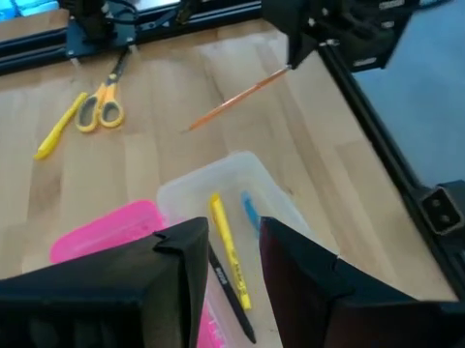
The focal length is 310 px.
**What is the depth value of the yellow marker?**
Approximately 0.482 meters.

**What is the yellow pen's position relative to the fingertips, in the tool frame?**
Approximately 0.026 meters to the right, 0.139 meters down and 0.205 meters forward.

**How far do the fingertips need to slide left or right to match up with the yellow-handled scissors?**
Probably 0.161 meters to the left.

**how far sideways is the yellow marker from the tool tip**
That's 0.222 meters to the left.

